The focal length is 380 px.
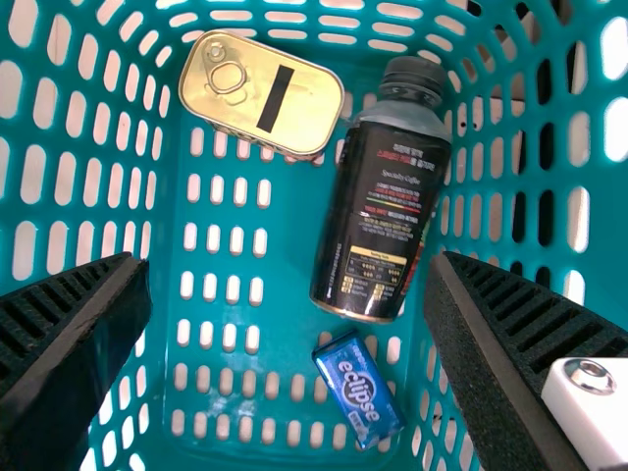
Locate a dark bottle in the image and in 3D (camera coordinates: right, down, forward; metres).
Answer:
(383, 196), at (0.040, -0.019, 0.224)

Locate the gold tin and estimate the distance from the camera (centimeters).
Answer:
[221,93], 24.1 centimeters

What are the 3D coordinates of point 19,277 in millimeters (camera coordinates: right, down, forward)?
(-128, 21, 164)

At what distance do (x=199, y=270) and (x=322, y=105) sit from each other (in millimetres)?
153

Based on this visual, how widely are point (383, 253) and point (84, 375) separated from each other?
6.77 inches

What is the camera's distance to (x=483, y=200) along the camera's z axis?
0.21 metres

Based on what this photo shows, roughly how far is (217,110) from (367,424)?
24.0 centimetres

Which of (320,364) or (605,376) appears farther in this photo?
(320,364)

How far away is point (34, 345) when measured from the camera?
0.244 ft

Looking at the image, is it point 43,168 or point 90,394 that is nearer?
point 90,394

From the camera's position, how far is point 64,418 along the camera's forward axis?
7.3 centimetres

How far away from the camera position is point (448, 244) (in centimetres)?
25.0

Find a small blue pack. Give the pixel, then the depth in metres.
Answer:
(360, 390), 0.273 metres

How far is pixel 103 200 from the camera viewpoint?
212 mm

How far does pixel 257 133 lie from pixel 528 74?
15.2 centimetres

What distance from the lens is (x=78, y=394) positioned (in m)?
0.08

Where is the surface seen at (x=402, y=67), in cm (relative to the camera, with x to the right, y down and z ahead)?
(5.6, -10.2, 24.0)

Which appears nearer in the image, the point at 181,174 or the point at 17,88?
the point at 17,88

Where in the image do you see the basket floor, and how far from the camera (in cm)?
(211,343), 29.6 cm

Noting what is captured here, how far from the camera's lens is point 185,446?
0.974ft

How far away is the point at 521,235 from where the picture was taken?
18.8cm
